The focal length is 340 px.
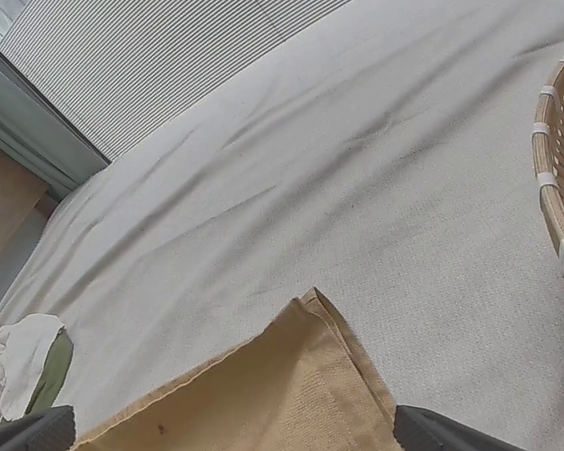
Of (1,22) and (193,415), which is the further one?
(1,22)

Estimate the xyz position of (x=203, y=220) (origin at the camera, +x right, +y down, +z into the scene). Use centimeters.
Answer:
(-9.9, -0.7, 43.3)

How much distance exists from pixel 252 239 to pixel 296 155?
12.6 cm

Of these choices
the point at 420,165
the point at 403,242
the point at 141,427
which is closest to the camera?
the point at 141,427

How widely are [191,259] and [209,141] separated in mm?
315

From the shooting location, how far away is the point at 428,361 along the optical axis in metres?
0.18

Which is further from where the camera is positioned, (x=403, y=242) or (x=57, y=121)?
(x=57, y=121)

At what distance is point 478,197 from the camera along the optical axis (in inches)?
9.24

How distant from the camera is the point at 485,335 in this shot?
0.17 metres

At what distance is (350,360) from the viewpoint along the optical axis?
192mm

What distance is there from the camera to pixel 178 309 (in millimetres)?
340

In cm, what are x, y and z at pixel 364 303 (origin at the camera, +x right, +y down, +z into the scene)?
(5.7, 5.2, 23.2)

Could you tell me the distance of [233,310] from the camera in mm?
297

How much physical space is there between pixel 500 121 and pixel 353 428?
0.866 ft

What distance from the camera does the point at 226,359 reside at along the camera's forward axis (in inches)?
8.24

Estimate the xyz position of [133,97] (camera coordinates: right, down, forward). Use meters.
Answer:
(-0.508, -0.452, 1.093)

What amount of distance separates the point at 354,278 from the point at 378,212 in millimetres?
63

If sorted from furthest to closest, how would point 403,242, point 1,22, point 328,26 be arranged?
point 1,22 > point 328,26 > point 403,242

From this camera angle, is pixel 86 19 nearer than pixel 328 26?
No

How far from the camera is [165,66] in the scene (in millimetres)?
1038

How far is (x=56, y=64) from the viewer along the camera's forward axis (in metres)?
1.00

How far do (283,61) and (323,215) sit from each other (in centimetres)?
55.8

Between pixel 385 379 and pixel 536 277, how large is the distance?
0.10 m
